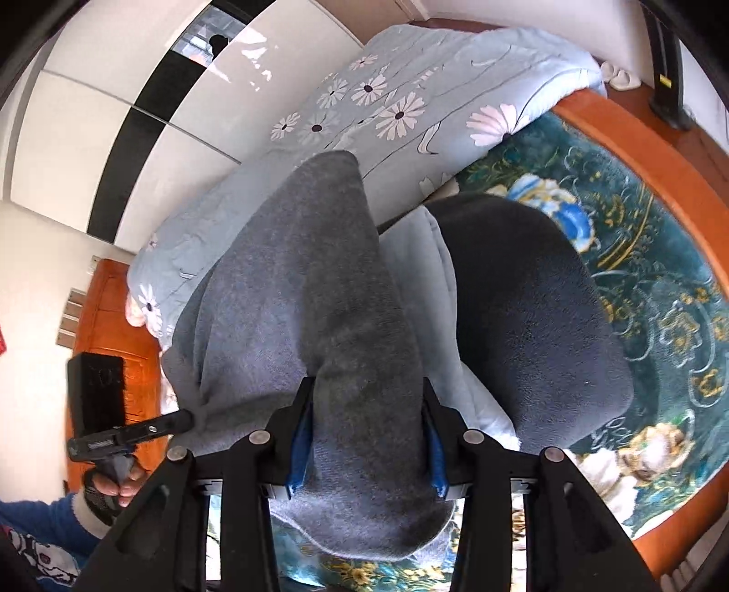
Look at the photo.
**How much deeper does the surface at (563, 436) sit in the image than the surface at (485, 451)? Tell me briefly.**
Estimated 6.4 centimetres.

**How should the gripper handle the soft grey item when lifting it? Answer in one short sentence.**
Pinch a thick fold firmly and lift it slowly so that it doesn't slip or drag other things along.

**I'd like the distance from the camera to the surface at (402, 171). Answer in a sentence.**
It's 49.5 centimetres away.

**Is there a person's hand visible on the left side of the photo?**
Yes, a hand can be seen at the lower left, holding a black device.

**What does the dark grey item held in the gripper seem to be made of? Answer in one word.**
Fabric

**what is distance of the surface at (329, 114) to the camera
Answer in a sentence.**
That's 78.2 centimetres.

**Is the gap between the camera and the pale blue daisy quilt at (410, 91) smaller than 40 centimetres? True or false?**
False.

